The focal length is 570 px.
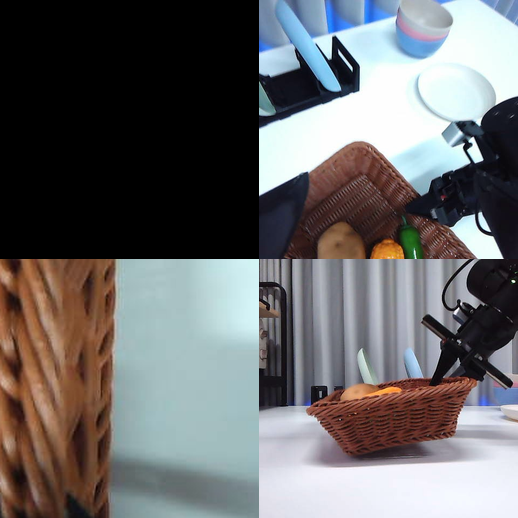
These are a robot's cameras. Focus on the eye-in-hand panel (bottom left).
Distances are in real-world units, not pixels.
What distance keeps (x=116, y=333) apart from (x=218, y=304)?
0.037m

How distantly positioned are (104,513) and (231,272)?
0.089m

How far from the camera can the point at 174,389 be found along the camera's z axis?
200mm

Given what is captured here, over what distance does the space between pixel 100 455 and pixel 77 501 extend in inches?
1.73

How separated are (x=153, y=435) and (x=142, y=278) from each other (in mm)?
56

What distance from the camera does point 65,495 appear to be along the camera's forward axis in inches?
4.48

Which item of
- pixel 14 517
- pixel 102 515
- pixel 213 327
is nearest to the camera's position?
pixel 14 517

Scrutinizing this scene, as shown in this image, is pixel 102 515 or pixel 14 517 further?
pixel 102 515

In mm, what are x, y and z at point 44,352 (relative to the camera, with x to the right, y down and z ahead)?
(-16, -7, 110)

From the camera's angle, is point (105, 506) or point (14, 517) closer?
point (14, 517)

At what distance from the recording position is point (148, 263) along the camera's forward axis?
0.209 m

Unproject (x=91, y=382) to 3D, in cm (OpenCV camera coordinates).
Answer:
(-0.9, -0.2, 14.1)

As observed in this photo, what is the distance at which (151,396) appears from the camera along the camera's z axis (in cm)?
20.3

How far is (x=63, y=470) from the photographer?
0.367 ft

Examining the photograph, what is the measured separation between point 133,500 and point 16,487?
98mm

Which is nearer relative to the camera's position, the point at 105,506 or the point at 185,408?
the point at 105,506

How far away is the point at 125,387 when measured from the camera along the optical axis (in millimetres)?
208

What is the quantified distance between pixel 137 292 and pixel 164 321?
15mm

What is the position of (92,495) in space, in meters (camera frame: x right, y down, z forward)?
(-0.009, 0.026, 0.141)

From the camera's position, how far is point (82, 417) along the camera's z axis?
5.27 inches

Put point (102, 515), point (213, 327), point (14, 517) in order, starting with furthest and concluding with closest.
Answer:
1. point (213, 327)
2. point (102, 515)
3. point (14, 517)

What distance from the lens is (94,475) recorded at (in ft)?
0.475

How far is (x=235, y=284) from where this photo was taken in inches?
7.67
